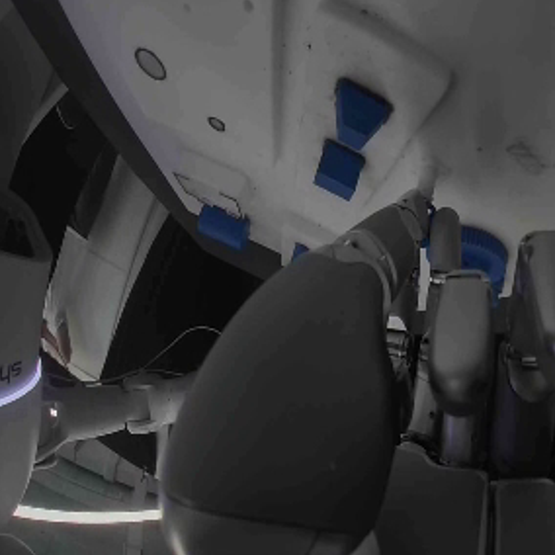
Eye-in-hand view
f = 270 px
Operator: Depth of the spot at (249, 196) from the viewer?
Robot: Approximately 0.242 metres
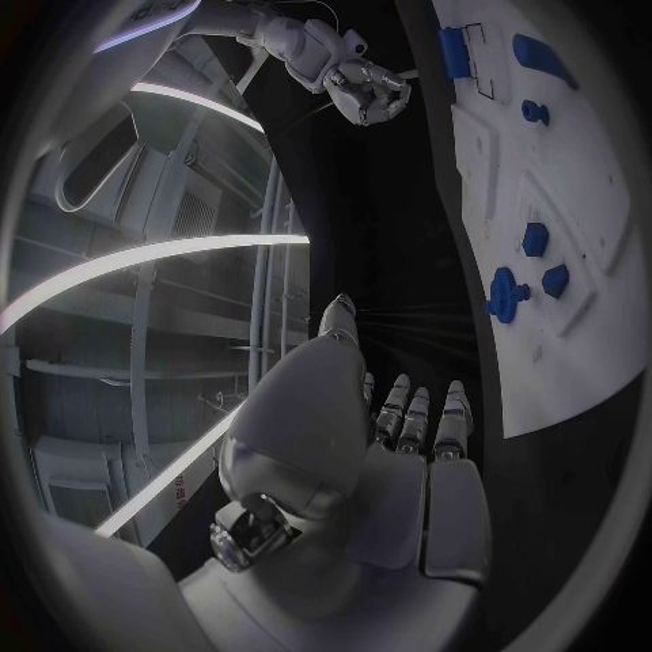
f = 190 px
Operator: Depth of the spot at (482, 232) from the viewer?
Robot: Approximately 0.217 metres
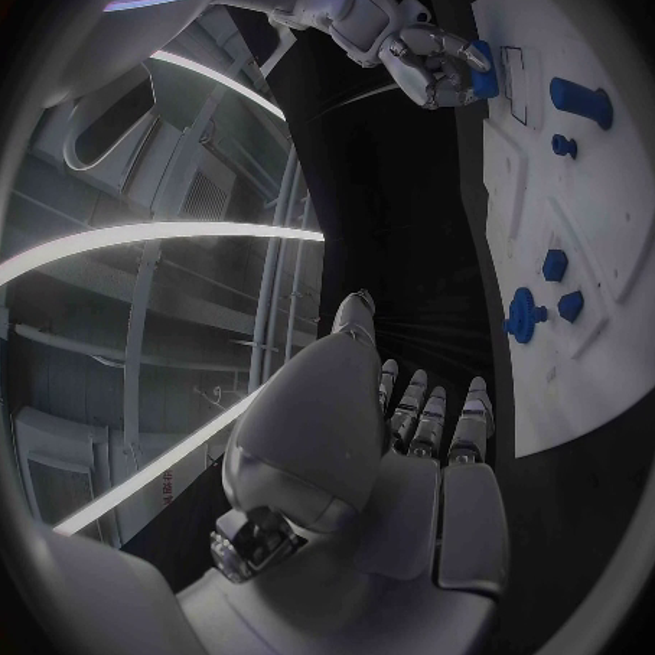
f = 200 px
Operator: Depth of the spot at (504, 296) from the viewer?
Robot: Approximately 0.238 metres
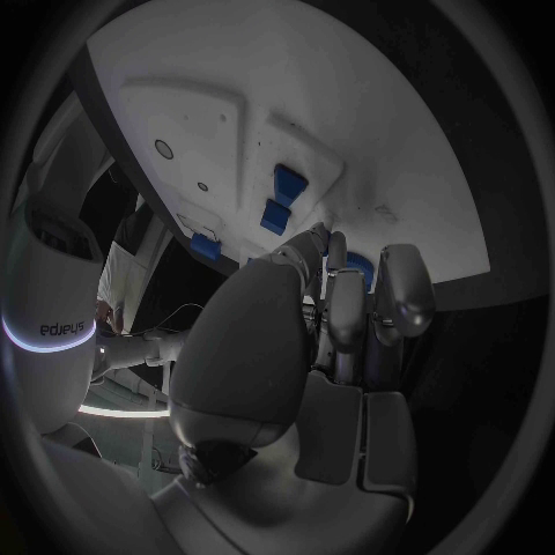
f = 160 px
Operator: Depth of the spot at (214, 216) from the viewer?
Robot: Approximately 0.204 metres
